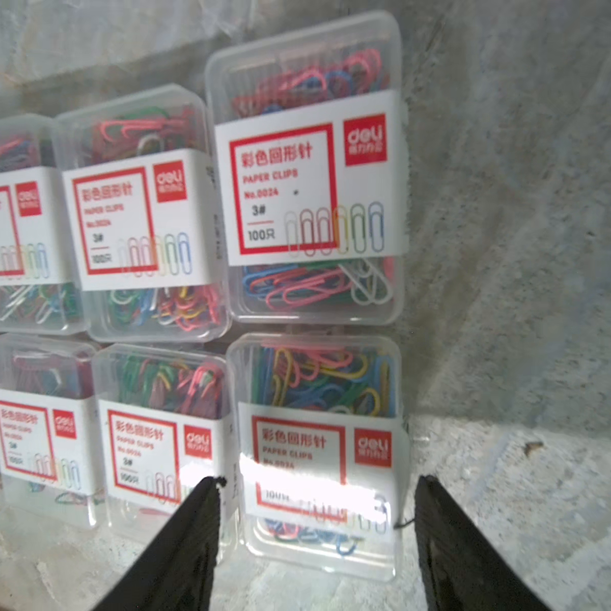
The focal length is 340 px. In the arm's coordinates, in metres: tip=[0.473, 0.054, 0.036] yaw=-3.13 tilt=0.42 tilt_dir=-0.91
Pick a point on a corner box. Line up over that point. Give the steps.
Corner box: at (322, 381)
Spot straight below the gripper: (317, 488)
Error right in the image: about 0.001 m
Error up in the image: about 0.029 m
Image right, in the arm's axes = (cos(yaw), sin(yaw)) = (cos(-3.13), sin(-3.13)) = (-1.000, -0.012)
Image up, in the arm's axes = (-sin(yaw), cos(yaw)) = (0.012, -1.000)
Move = error right * image right + error up * image up = 0.001 * (-1.000, -0.012) + 0.029 * (0.012, -1.000) = (-0.001, -0.029) m
New position = tip + move = (0.473, 0.054) + (-0.001, -0.029) = (0.472, 0.025) m
Length of the move = sqrt((-0.001)^2 + (-0.029)^2) = 0.029 m
Lined up before the move (within 0.02 m)? 0.029 >= 0.02, so no
